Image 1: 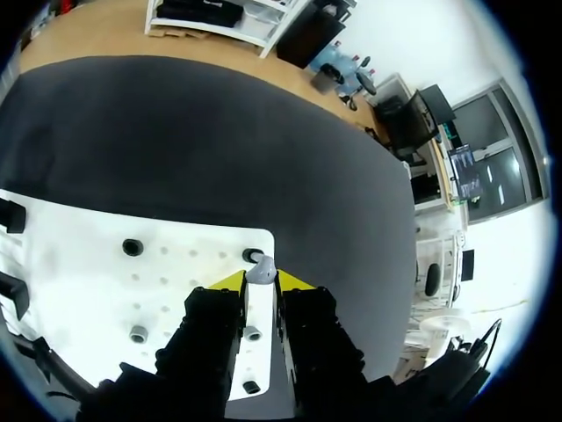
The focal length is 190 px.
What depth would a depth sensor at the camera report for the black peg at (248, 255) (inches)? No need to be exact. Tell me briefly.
Close to 5 inches.
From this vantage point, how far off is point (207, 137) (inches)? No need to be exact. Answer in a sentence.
Point (207, 137) sits about 5 inches away.
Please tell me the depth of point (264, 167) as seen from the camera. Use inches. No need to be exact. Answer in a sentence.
I'd say 6 inches.
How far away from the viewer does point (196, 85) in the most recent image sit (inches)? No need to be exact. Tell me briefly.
Somewhere near 6 inches.
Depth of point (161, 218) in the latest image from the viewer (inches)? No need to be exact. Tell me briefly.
Estimated at 4 inches.
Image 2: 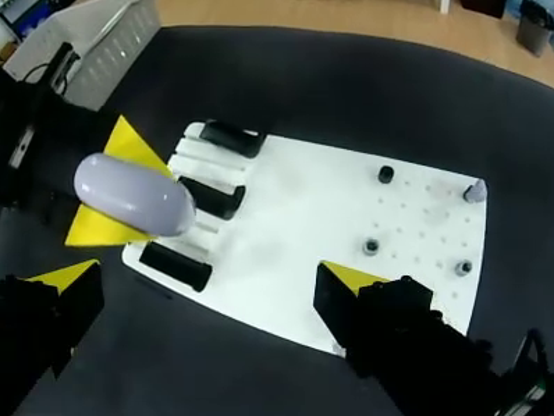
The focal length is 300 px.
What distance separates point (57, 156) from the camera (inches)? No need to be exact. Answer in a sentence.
Its depth is about 5 inches.
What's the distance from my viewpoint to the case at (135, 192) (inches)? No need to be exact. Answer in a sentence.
Its depth is about 4 inches.
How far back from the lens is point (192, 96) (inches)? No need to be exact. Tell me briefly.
Roughly 12 inches.
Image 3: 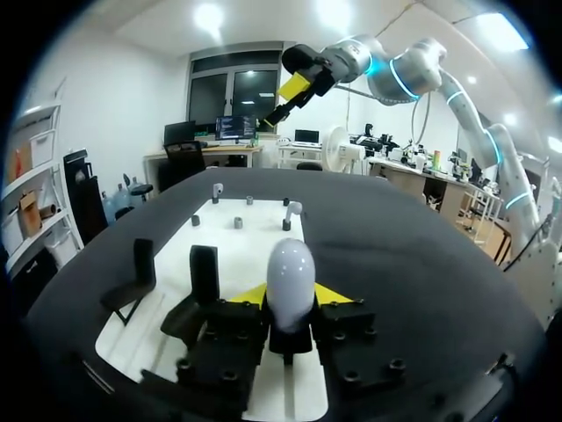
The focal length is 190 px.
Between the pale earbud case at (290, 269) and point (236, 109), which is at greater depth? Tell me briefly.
Point (236, 109), I'd say.
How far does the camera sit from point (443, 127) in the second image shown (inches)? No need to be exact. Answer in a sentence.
Its depth is about 10 inches.
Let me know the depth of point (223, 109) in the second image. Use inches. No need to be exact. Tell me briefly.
12 inches or so.
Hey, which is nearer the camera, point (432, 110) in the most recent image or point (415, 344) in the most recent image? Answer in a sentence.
Point (415, 344) in the most recent image is closest.
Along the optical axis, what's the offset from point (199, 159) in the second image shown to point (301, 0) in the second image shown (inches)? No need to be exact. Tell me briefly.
49 inches, approximately.
